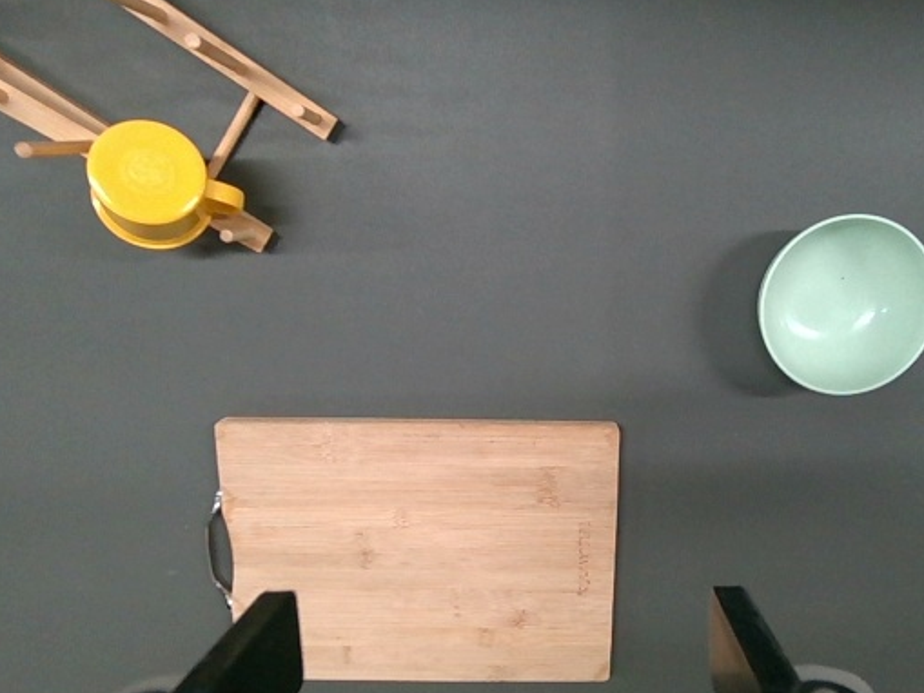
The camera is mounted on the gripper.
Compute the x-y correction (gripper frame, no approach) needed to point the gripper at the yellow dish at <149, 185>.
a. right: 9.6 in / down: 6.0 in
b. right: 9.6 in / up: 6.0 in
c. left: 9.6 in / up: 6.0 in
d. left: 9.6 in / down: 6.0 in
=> c. left: 9.6 in / up: 6.0 in
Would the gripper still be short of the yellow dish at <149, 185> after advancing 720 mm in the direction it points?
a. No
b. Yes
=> a. No
